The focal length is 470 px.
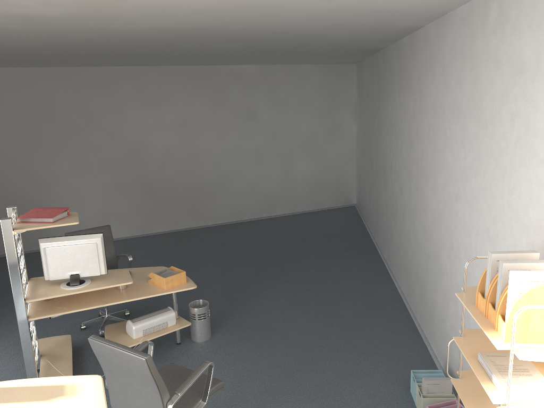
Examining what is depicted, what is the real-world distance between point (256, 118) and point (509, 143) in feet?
22.1

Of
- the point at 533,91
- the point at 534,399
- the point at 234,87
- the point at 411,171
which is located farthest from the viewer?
the point at 234,87

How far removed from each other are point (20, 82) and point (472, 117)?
6861 millimetres

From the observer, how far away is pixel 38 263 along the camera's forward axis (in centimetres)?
736

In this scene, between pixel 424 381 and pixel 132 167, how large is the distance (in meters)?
6.34

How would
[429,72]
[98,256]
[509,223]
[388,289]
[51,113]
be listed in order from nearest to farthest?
[509,223], [98,256], [429,72], [388,289], [51,113]

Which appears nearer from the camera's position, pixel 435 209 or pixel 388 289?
pixel 435 209

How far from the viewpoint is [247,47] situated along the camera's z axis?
565cm

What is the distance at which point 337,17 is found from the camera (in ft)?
12.2

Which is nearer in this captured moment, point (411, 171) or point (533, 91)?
point (533, 91)

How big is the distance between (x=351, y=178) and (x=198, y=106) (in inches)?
145

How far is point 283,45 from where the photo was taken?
18.5 ft

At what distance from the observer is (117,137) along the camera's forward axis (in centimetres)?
813

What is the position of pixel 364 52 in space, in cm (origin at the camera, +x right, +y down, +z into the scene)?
(138, -226, 702)

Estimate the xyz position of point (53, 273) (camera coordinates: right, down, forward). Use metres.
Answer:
(-1.86, 0.59, 4.00)

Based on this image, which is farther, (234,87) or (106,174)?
(234,87)

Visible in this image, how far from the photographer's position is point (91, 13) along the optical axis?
315 centimetres

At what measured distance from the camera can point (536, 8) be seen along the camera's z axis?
7.75 feet

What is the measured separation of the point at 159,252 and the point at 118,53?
323cm

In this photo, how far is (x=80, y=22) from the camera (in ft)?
11.4

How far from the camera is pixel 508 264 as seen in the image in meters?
2.00

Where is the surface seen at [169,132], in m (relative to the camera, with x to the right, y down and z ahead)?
(-1.84, -1.28, 8.47)

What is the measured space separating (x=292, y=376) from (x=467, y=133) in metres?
2.48
